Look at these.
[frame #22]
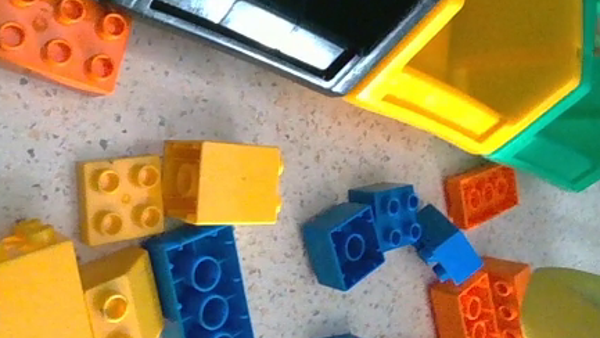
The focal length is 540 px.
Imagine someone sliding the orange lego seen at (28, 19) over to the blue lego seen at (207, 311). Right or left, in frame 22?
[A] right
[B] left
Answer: A
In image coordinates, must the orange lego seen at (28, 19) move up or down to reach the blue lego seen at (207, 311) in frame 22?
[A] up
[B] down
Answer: B
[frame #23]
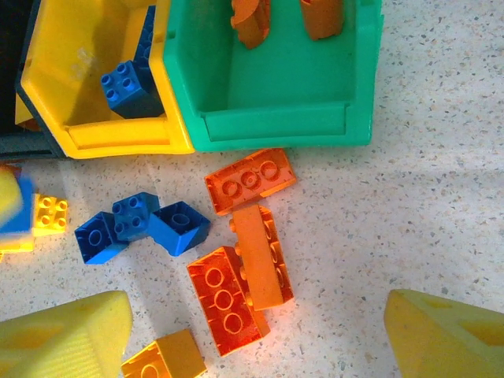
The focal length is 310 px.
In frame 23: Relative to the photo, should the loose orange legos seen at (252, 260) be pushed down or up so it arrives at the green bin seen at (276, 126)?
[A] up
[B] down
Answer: A
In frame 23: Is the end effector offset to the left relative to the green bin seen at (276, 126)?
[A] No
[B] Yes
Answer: B
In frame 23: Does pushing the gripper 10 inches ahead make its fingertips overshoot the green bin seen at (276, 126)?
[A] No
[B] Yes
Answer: B
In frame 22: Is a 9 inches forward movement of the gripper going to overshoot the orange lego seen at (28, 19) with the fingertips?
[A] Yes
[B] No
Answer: A
